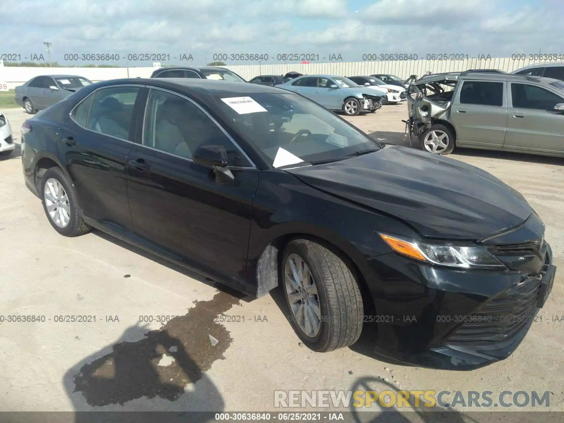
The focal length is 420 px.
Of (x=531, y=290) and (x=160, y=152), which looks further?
(x=160, y=152)

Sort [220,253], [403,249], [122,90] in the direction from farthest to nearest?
1. [122,90]
2. [220,253]
3. [403,249]

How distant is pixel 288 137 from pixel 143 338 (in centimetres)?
176

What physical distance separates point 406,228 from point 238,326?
147cm

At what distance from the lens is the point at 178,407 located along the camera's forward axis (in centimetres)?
233

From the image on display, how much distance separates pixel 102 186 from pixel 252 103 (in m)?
1.54

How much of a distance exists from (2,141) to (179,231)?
6.78 m

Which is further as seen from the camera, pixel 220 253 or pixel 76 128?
pixel 76 128

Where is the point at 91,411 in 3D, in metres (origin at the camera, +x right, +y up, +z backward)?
(-1.03, -1.09, -2.30)

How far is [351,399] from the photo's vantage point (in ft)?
7.98

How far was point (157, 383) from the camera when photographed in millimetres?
2498

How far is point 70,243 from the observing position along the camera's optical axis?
439 centimetres

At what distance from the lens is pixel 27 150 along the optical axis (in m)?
4.63

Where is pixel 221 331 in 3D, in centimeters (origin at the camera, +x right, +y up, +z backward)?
(-43, -85, -301)

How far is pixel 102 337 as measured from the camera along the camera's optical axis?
115 inches

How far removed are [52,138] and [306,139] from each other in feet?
8.60

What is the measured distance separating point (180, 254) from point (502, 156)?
8.05 meters

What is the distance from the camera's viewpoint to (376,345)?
2471mm

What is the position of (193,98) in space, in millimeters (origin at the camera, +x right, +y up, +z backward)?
(-671, 858, -3215)

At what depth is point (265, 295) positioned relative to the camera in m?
3.12

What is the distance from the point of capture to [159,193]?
10.6 ft

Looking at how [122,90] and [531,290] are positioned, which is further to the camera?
[122,90]

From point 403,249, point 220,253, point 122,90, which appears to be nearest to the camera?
point 403,249
